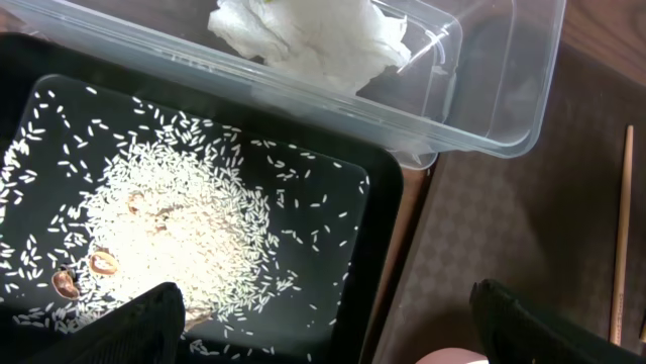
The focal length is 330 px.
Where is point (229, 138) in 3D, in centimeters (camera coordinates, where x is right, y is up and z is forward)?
(-7.2, 3.4, 24.6)

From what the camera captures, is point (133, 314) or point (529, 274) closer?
point (133, 314)

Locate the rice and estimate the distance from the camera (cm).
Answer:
(173,222), 23.5 cm

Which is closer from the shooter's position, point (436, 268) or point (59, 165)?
point (59, 165)

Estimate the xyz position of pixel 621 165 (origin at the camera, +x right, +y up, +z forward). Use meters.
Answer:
(0.303, 0.018, 0.332)

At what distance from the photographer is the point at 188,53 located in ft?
0.477

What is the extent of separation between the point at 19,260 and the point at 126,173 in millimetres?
86

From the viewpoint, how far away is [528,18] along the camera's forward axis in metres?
0.209

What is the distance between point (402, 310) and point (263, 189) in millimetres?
152

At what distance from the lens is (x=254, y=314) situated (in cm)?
24.6

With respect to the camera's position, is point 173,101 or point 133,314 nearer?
point 133,314

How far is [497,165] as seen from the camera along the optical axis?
0.298 meters

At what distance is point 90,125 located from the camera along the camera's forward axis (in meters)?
0.225

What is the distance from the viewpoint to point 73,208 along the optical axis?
0.222 m

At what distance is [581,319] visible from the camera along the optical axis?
31.4 cm

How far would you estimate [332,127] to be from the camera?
232 mm

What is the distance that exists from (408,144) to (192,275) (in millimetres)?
182

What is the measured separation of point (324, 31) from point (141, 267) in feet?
0.694
